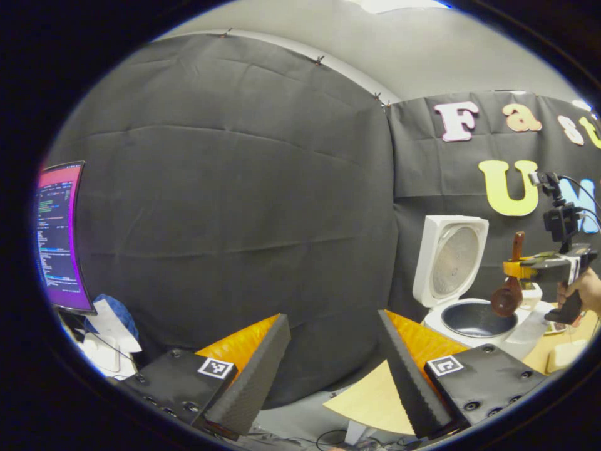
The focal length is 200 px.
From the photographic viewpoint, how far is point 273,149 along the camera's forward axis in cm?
66.2

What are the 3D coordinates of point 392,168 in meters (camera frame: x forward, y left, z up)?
(1.110, -0.562, 0.415)

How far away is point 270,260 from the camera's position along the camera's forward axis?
671mm

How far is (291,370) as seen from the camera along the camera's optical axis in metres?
0.692

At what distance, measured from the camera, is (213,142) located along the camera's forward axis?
0.524 metres

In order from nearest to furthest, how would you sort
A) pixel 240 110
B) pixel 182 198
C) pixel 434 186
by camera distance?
1. pixel 182 198
2. pixel 240 110
3. pixel 434 186

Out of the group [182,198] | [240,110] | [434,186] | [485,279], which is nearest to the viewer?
[182,198]

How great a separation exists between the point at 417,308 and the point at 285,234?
0.948m

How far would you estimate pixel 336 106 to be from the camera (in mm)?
888

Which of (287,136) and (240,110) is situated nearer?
(240,110)

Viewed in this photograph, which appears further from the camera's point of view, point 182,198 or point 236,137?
point 236,137

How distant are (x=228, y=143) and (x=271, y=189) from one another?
0.758 ft

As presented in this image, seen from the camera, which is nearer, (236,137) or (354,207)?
(236,137)

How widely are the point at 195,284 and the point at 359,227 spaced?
0.768 meters

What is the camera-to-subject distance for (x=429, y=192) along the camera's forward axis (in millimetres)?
944

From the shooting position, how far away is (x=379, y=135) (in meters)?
1.084

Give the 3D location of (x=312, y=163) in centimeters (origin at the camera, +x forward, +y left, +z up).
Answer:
(79.4, -4.4, 29.1)

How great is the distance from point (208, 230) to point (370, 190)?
0.835 meters

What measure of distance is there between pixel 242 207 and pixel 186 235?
19.8cm

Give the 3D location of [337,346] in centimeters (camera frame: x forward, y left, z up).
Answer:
(84.6, -16.5, -71.2)

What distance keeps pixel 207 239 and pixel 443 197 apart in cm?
111.9

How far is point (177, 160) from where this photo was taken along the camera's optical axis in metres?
0.466

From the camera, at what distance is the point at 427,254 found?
0.381 m
